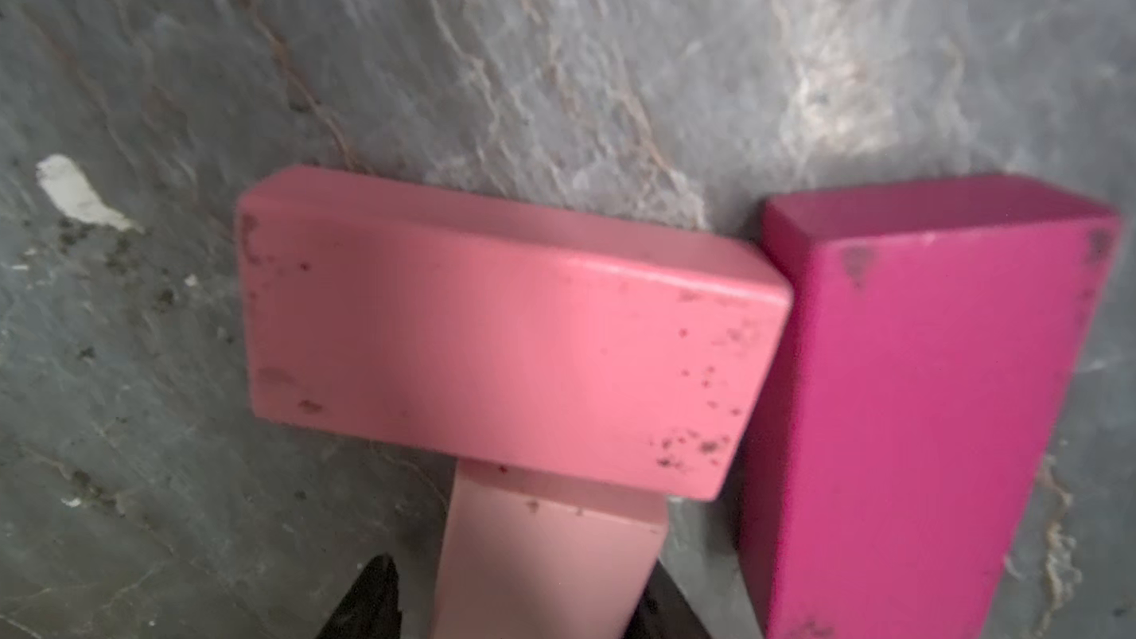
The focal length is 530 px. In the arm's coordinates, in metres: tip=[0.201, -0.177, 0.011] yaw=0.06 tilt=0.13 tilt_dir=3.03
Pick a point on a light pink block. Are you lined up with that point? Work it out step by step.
Light pink block: at (533, 617)
Going straight down, the gripper lands at: (509, 590)
Offset right in the image ≈ 0.005 m
Offset up in the image ≈ 0.015 m, ignoring height (the point only appears below the landing spot because of the viewpoint)
Image right, in the arm's axes = (cos(yaw), sin(yaw)) = (cos(0.06), sin(0.06)) = (0.998, 0.060)
Image up, in the arm's axes = (-sin(yaw), cos(yaw)) = (-0.060, 0.998)
Move = offset right · image right + offset up · image up = 0.005 · (0.998, 0.060) + 0.015 · (-0.060, 0.998) = (0.004, 0.015) m
Target = tip + move = (0.201, -0.177) + (0.004, 0.015) = (0.205, -0.162) m
Length of the move = √(0.004² + 0.015²) = 0.016 m
Lined up (within 0.02 m)? 0.016 < 0.02, so yes
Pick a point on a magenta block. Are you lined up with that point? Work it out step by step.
Magenta block: at (904, 409)
Going straight down, the gripper lands at: (509, 590)
Offset right in the image ≈ 0.046 m
Offset up in the image ≈ 0.049 m
Image right, in the arm's axes = (cos(yaw), sin(yaw)) = (cos(0.06), sin(0.06)) = (0.998, 0.060)
Image up, in the arm's axes = (-sin(yaw), cos(yaw)) = (-0.060, 0.998)
Move = offset right · image right + offset up · image up = 0.046 · (0.998, 0.060) + 0.049 · (-0.060, 0.998) = (0.043, 0.052) m
Target = tip + move = (0.201, -0.177) + (0.043, 0.052) = (0.244, -0.125) m
Length of the move = √(0.043² + 0.052²) = 0.067 m
Lined up (within 0.02 m)? 0.067 ≥ 0.02, so no
